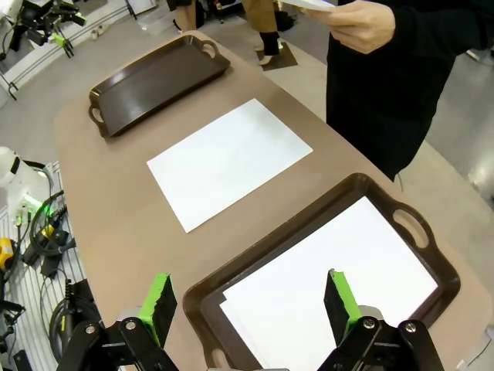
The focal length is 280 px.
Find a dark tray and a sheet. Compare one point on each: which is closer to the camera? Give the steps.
Dark tray: pixel (179, 67), depth: about 75.6 cm
Sheet: pixel (211, 169), depth: about 55.9 cm
Comparison: 55.9 < 75.6
Closer: sheet
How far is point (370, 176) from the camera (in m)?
0.500
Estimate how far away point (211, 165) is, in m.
0.565
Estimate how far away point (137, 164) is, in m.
0.598
